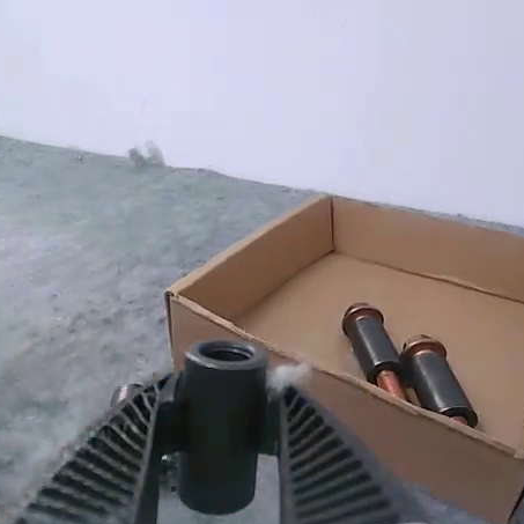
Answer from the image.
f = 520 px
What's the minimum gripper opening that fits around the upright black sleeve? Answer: The upright black sleeve is approximately 18 mm in width.
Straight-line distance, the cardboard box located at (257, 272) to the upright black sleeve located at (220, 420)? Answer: Measured in 3D, the distance from the cardboard box to the upright black sleeve is 171 mm.
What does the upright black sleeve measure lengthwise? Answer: The estimated length of the upright black sleeve is 37 mm.
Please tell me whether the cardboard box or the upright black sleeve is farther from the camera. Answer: Of the cardboard box and the upright black sleeve, the one sitting further away is the cardboard box.
